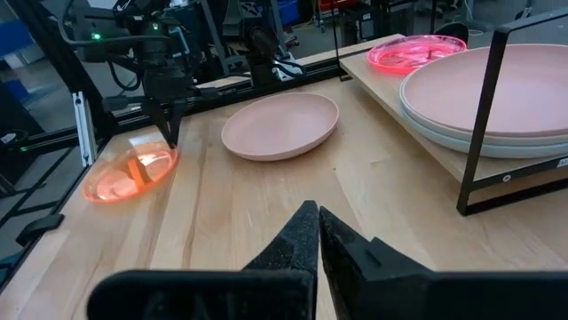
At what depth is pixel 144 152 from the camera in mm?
522

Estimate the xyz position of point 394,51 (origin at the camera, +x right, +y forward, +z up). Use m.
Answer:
(0.197, 0.515, 0.200)

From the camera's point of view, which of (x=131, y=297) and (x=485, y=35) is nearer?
(x=131, y=297)

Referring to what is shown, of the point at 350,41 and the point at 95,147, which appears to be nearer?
the point at 95,147

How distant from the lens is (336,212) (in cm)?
32.1

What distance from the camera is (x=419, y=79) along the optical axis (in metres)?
0.35

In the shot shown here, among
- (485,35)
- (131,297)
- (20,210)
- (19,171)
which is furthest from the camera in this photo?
(485,35)

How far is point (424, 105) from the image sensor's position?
0.33m

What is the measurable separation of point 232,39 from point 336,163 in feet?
1.12

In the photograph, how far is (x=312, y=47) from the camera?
129.22 inches

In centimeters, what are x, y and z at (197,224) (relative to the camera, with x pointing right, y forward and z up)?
(-10.7, 35.2, -7.6)

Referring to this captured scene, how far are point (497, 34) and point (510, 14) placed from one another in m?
3.85

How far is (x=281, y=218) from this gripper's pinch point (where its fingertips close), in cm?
22.7

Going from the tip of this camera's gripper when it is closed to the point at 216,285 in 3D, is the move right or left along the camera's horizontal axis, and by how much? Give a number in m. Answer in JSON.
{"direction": "left", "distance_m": 0.019}

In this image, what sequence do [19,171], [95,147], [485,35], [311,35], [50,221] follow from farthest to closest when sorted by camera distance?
[311,35], [485,35], [19,171], [95,147], [50,221]

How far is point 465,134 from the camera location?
256mm

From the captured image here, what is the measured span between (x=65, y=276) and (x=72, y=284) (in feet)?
0.07

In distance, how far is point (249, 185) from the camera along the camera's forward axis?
39.0 cm

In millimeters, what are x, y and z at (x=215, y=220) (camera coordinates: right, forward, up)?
(-85, 351, -70)

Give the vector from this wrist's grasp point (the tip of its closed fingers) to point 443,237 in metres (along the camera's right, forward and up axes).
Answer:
(0.139, 0.161, -0.052)

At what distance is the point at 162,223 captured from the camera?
0.37m

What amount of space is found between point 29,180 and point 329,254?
315.2 cm

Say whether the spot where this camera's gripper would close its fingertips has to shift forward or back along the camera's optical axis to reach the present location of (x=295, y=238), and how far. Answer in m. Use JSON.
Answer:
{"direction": "back", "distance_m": 0.035}

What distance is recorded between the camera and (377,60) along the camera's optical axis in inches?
19.63

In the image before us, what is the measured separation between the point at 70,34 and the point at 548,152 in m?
0.59

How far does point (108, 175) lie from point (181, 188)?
0.542ft

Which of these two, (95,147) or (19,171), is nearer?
(95,147)
